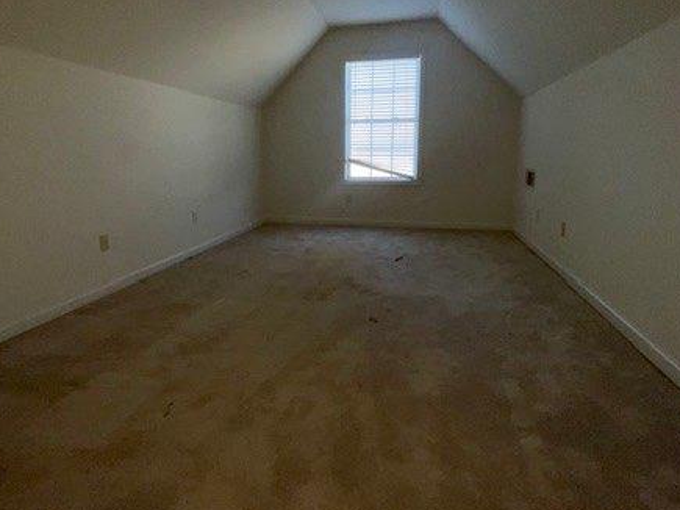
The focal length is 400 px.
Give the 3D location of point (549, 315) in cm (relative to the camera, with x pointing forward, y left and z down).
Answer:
(250, -124, 34)

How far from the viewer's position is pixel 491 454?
55.2 inches

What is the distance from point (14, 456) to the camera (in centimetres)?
135

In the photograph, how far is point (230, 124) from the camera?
4.43m

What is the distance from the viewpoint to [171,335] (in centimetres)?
222

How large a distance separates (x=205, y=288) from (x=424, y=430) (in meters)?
1.97

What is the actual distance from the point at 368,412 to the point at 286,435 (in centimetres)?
33

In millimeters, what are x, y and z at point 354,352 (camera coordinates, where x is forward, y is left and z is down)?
(2044, -63, 470)

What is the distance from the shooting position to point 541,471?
1.33m

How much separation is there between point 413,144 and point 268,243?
2215 millimetres

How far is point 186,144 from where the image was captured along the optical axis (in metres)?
3.67

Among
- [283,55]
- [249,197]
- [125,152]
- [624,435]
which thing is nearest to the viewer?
[624,435]

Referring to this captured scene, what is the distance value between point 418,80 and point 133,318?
4.05m

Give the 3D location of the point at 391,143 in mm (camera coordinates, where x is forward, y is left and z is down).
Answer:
(5025, -643, -1445)

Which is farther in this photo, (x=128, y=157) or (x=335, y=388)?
(x=128, y=157)

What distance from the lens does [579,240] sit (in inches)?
114

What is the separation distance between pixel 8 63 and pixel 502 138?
4586mm

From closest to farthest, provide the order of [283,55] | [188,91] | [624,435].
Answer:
[624,435]
[188,91]
[283,55]

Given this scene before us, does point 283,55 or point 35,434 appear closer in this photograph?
point 35,434

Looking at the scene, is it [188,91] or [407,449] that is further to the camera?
[188,91]

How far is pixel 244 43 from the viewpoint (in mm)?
3443

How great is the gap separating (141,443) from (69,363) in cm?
79

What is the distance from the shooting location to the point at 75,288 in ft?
8.42
